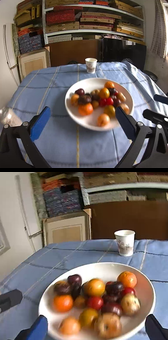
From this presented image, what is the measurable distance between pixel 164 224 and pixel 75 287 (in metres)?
1.14

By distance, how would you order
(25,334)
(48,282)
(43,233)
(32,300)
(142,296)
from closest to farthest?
1. (25,334)
2. (142,296)
3. (32,300)
4. (48,282)
5. (43,233)

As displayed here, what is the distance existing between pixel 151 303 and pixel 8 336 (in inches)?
13.26

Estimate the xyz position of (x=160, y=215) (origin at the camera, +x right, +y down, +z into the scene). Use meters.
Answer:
(0.682, -0.403, 1.055)

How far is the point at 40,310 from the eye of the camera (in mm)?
261

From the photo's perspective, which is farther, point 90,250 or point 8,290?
point 90,250

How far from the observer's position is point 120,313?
0.21m

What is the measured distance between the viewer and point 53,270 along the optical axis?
1.601ft

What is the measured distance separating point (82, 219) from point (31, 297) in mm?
1154

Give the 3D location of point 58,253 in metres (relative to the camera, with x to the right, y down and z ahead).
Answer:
(-0.122, -0.013, 0.633)

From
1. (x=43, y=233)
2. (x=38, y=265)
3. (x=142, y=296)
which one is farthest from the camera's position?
(x=43, y=233)

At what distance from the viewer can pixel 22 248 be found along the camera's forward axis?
1.50 meters

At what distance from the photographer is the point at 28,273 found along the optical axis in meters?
0.52

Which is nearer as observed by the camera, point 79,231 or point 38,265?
point 38,265

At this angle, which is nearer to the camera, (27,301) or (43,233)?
(27,301)

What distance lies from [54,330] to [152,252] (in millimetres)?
422

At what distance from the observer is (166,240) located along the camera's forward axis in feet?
3.60

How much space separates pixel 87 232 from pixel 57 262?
903 mm

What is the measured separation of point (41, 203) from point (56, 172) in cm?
46.6

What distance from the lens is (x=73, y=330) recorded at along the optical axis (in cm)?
20.6

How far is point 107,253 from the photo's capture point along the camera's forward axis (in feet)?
1.72

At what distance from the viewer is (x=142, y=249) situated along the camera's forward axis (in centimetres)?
48.0

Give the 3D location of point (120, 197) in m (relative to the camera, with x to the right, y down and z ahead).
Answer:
(0.348, -0.607, 1.229)
